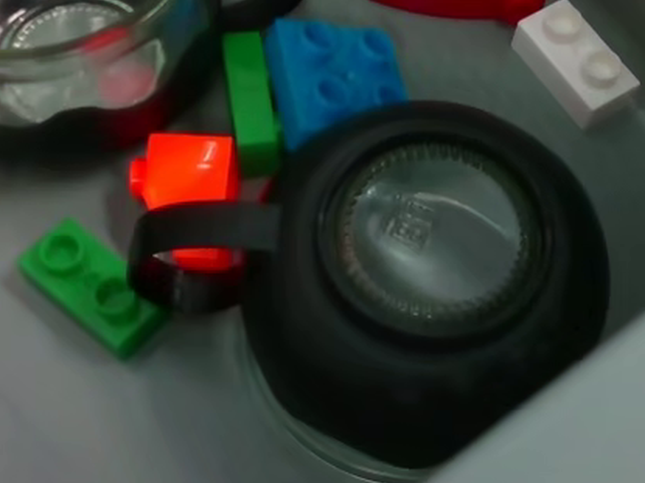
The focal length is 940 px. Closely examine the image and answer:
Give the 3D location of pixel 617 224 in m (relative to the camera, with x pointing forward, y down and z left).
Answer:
(0.235, -0.004, -0.074)

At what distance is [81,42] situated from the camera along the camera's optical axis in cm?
20.3

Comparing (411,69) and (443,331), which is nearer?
(443,331)

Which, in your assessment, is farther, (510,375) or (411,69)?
(411,69)

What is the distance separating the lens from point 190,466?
0.208m

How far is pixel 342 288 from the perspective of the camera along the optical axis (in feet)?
0.566

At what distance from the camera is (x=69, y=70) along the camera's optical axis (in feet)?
0.679

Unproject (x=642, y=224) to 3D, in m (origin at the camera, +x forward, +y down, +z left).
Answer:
(0.234, -0.004, -0.080)

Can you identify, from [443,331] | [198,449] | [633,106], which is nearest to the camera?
[443,331]

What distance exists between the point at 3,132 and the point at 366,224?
9.2 cm

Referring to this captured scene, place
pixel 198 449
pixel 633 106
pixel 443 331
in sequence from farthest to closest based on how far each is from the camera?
1. pixel 633 106
2. pixel 198 449
3. pixel 443 331

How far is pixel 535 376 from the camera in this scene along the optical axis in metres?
0.174

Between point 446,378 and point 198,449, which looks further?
point 198,449

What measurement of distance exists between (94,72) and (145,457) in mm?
84

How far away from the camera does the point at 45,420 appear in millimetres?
213

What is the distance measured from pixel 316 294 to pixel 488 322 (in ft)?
0.105

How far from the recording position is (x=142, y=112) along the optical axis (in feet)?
0.746

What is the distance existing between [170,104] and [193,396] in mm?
71

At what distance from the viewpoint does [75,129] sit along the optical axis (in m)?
0.222

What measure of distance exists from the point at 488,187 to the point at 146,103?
86mm

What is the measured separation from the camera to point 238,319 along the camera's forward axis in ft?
0.734

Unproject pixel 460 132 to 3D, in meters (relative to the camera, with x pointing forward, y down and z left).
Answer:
(0.190, -0.022, -0.028)

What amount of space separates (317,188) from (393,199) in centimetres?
1.5
